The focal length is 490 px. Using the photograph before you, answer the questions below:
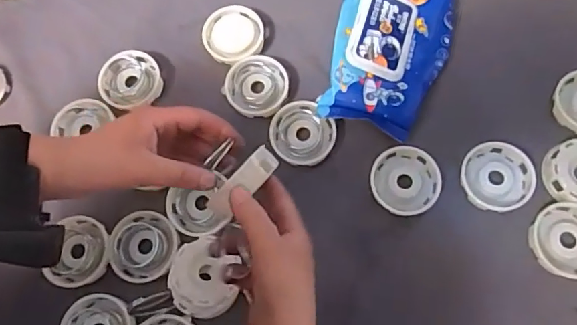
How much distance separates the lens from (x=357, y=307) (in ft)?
1.475

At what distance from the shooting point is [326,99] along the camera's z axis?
18.03 inches

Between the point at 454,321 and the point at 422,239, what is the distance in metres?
0.074

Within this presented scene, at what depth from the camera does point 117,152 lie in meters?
0.342

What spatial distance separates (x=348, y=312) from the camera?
1.472 feet

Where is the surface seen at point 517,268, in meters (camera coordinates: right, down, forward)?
(0.201, 0.093, 0.436)

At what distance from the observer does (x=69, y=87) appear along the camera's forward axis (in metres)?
0.507

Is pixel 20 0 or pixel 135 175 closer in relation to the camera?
pixel 135 175

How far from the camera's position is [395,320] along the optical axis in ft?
1.459

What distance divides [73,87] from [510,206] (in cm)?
44.0

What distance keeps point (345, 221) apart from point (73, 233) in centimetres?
25.0

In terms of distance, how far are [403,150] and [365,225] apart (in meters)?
0.078

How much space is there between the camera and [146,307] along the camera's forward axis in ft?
1.460

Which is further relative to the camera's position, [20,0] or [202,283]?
[20,0]

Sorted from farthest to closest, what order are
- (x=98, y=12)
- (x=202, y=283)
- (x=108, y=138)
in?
(x=98, y=12) > (x=202, y=283) > (x=108, y=138)

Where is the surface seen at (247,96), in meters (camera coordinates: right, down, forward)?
(-0.041, -0.066, 0.489)

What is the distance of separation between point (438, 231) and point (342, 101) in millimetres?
147

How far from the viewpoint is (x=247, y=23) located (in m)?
0.505

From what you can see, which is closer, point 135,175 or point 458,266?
point 135,175

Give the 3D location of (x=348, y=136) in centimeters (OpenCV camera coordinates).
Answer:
(5.7, -2.5, 46.7)

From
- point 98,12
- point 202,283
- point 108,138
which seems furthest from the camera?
point 98,12

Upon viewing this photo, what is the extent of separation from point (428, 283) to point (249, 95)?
0.243m

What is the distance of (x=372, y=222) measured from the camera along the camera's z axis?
0.462 metres
